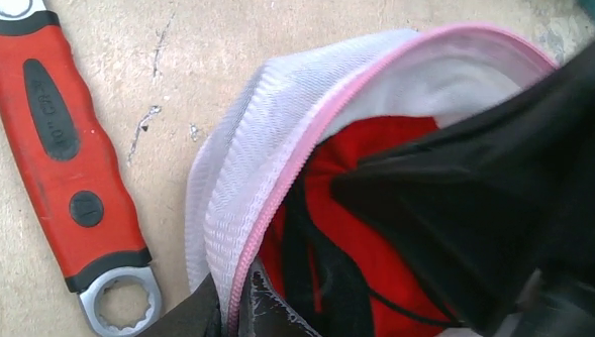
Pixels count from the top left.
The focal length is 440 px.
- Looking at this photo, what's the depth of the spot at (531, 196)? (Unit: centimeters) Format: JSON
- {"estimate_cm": 11.0}
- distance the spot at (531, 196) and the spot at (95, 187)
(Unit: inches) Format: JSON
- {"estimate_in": 5.7}
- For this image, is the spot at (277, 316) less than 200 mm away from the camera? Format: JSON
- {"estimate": true}
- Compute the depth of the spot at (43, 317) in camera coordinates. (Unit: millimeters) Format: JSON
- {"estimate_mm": 161}
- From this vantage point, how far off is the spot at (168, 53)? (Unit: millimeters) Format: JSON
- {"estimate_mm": 199}
